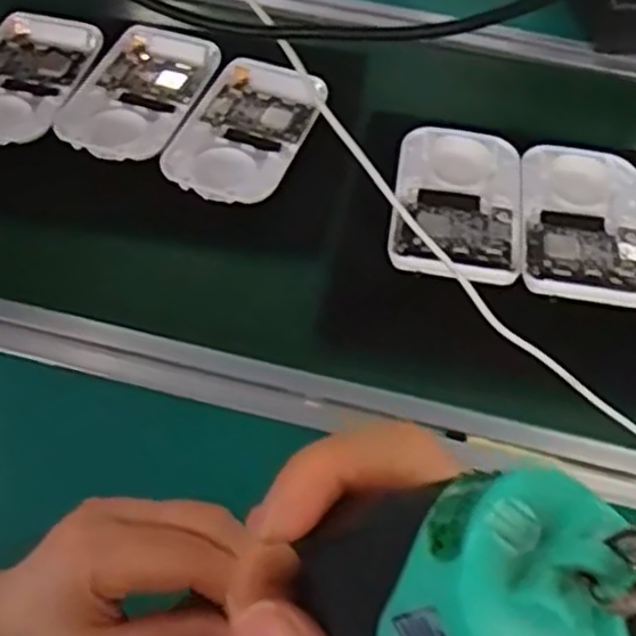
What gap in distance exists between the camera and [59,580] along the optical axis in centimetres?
31.8

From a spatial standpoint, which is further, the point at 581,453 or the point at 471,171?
the point at 471,171

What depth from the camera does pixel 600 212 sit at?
632 mm

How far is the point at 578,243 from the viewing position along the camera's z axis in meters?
0.611

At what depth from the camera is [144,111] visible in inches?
26.60

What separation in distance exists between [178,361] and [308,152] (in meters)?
0.224

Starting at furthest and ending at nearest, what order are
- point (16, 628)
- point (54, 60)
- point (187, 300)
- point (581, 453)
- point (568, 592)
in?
point (54, 60), point (187, 300), point (581, 453), point (16, 628), point (568, 592)

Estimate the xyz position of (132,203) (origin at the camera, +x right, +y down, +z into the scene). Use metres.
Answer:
(-0.140, -0.087, 0.608)

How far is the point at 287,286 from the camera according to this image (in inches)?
25.25

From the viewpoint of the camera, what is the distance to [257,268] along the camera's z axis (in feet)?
2.077

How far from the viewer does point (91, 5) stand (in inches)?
32.40

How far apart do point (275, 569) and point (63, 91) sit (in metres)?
0.577

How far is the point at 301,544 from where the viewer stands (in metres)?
0.186

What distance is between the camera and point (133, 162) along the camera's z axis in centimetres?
63.7

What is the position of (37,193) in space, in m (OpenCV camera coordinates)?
(-0.215, -0.096, 0.616)

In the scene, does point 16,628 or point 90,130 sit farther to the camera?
point 90,130

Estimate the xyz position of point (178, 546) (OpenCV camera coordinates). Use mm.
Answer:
(-53, 86, 316)

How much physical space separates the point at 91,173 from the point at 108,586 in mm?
392

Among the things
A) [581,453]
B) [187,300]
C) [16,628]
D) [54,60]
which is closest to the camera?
[16,628]

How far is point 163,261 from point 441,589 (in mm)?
501

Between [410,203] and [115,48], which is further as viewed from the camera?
[115,48]

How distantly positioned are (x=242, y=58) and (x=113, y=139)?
13.5cm

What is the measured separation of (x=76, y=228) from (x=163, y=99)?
0.158 metres
